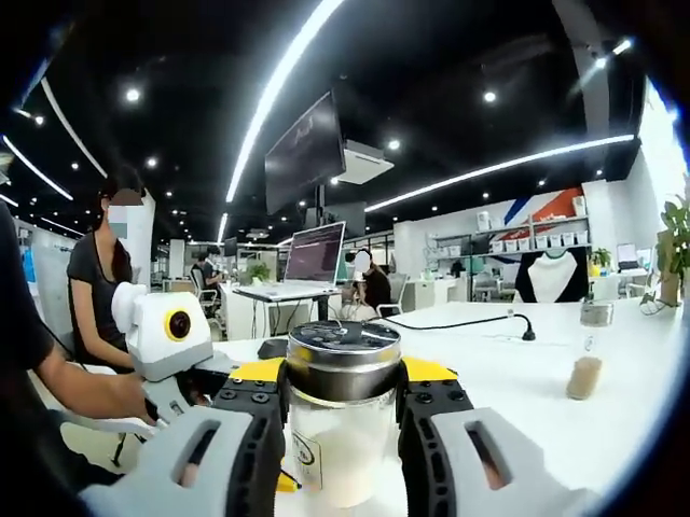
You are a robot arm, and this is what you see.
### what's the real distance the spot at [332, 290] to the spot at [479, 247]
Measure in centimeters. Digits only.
345.8

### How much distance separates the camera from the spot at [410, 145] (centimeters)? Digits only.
336.0

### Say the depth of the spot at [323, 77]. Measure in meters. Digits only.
2.002

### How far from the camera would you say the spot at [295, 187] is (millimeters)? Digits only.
871

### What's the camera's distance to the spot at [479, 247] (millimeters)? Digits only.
3309

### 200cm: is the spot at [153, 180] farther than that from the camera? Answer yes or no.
Yes

